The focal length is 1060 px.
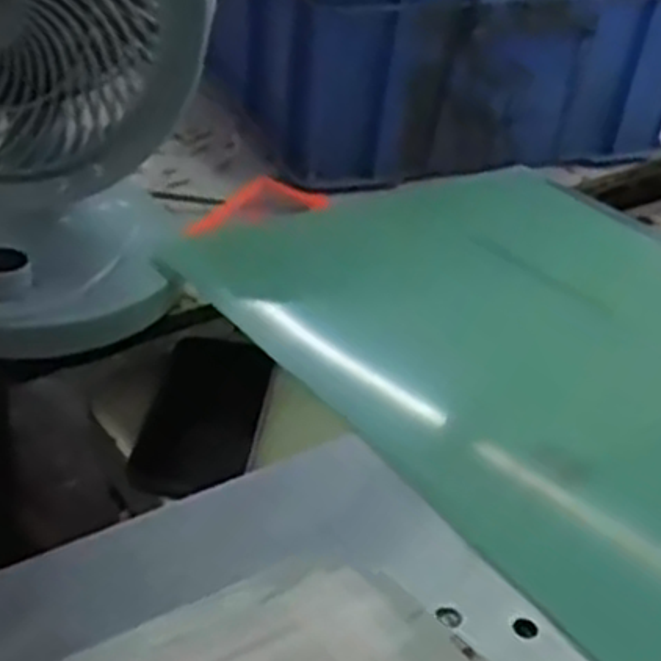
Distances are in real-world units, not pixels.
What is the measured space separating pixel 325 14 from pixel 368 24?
1.26 inches

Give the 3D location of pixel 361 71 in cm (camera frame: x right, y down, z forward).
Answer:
(2.1, -18.7, 76.8)

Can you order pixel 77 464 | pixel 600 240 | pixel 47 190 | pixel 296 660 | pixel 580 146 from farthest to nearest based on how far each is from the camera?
pixel 77 464 → pixel 580 146 → pixel 600 240 → pixel 47 190 → pixel 296 660

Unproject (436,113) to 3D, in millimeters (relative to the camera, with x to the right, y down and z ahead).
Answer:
(79, -164, 812)

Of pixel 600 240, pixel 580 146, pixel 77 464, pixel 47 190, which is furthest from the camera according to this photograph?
pixel 77 464

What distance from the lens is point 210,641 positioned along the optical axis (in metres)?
0.391

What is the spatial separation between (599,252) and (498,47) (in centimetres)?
20.7

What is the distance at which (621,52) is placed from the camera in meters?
0.837

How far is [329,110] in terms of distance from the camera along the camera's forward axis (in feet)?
2.573

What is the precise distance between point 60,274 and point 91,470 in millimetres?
426

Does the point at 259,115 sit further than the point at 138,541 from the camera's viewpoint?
Yes

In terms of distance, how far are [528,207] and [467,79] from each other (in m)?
0.147

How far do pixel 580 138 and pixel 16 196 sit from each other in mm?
488

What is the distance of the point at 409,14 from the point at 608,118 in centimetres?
21.2

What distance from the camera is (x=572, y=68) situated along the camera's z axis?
2.730 feet

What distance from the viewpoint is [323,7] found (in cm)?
73.2

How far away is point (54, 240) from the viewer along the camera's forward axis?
24.16 inches

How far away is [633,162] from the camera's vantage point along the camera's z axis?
896mm

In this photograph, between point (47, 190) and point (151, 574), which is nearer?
point (151, 574)

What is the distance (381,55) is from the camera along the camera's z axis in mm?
761

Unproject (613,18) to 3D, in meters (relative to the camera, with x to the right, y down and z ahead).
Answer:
(0.210, -0.234, 0.815)

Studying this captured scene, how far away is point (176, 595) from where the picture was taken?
40.5 cm

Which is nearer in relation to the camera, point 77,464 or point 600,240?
point 600,240
